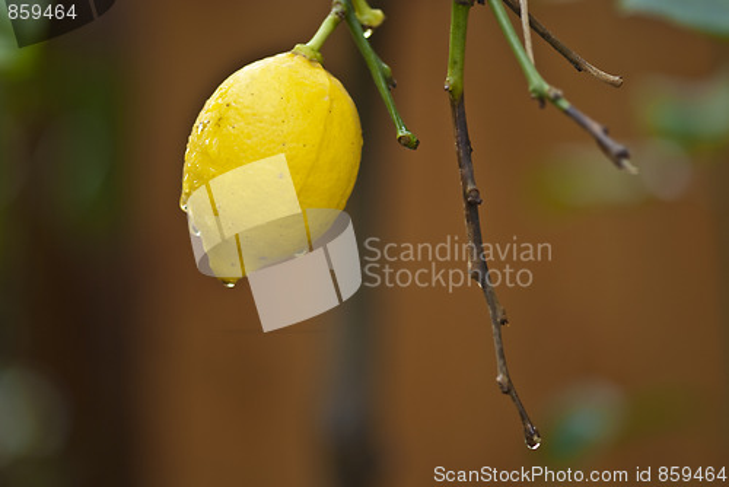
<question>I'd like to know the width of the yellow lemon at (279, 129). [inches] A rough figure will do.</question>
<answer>2 inches</answer>
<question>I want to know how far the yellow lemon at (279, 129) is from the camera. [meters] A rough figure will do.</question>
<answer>0.45 meters</answer>
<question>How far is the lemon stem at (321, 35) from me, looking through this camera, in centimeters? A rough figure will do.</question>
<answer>47 centimeters</answer>
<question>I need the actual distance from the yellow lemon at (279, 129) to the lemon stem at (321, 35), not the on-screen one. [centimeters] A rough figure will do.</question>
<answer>4 centimeters</answer>
